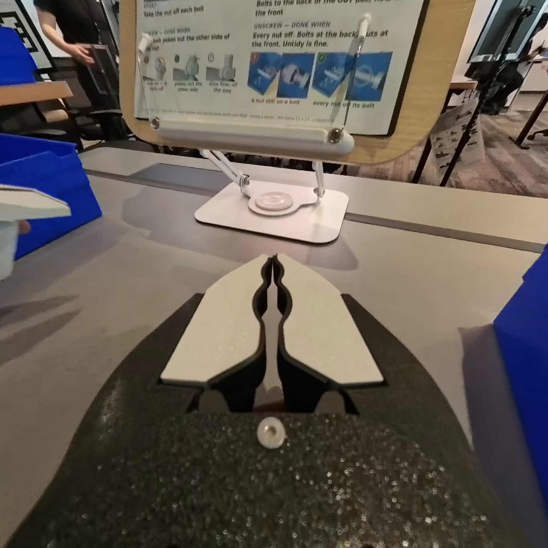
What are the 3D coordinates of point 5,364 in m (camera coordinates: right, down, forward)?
(-0.224, 0.076, 0.192)

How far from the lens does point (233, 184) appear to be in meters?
0.448

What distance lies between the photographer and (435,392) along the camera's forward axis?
0.061 m

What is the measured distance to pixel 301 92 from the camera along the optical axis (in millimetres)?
212

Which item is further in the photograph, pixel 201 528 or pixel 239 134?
pixel 239 134

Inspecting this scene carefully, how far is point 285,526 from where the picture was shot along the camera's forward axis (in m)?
0.038

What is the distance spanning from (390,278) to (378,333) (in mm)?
200

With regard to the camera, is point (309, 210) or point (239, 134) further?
point (309, 210)

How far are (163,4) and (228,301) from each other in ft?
1.098

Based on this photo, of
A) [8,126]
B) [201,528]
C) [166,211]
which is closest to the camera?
[201,528]

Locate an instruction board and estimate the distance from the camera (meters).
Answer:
[267,65], 0.216 meters

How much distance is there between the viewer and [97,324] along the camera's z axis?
0.721ft

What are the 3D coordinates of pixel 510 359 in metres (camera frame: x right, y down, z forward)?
(0.180, 0.065, 0.175)

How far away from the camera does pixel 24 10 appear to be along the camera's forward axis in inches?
46.48

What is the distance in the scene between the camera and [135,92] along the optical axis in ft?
0.872

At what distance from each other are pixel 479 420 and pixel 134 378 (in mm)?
210

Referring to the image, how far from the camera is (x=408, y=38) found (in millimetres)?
181

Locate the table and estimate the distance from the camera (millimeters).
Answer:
(89, 296), 246 millimeters

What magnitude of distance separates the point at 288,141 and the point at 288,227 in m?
0.132
